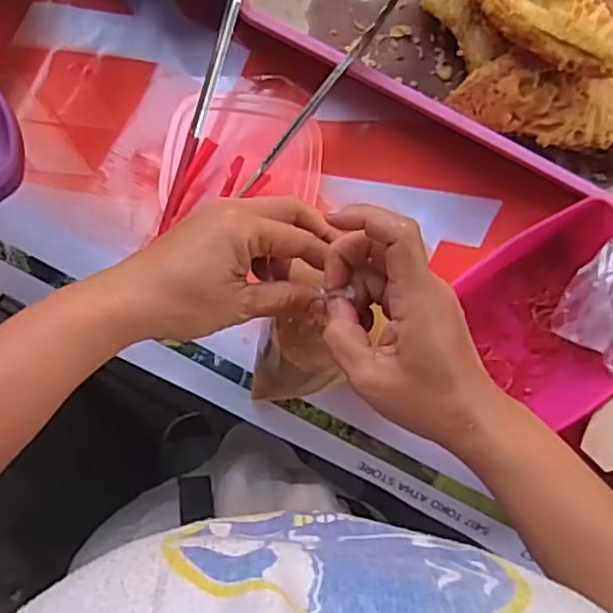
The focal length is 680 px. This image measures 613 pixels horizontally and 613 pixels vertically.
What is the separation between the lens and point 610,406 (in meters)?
0.467

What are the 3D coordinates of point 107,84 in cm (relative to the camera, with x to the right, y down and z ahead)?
(-15.0, -16.8, 50.0)

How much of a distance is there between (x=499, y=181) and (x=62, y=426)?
104.8 centimetres

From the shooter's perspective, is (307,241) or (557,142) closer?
(307,241)

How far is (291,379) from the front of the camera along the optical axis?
468 millimetres

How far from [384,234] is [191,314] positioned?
0.334 feet

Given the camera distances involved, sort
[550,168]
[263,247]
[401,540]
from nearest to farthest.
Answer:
[401,540]
[263,247]
[550,168]

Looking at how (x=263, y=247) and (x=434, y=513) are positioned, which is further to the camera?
(x=434, y=513)

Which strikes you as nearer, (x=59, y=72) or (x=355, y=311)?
(x=355, y=311)

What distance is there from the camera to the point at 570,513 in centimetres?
32.5

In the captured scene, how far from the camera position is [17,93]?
49.1 cm

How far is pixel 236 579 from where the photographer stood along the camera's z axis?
9.46 inches

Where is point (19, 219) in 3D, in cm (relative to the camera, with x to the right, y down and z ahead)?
(-21.1, -6.5, 49.3)

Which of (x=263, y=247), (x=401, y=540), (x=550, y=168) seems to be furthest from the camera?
(x=550, y=168)

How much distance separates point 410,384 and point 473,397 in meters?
0.032

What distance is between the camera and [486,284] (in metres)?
0.512

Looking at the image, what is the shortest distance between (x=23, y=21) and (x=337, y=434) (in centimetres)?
38.6

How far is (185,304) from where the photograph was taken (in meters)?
0.331

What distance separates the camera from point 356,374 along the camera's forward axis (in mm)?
335

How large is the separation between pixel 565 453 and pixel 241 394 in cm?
23.5

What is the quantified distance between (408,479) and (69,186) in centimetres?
33.2

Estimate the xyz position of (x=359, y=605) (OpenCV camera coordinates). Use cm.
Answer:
(1.8, 10.1, 23.7)

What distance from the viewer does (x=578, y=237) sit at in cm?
50.0
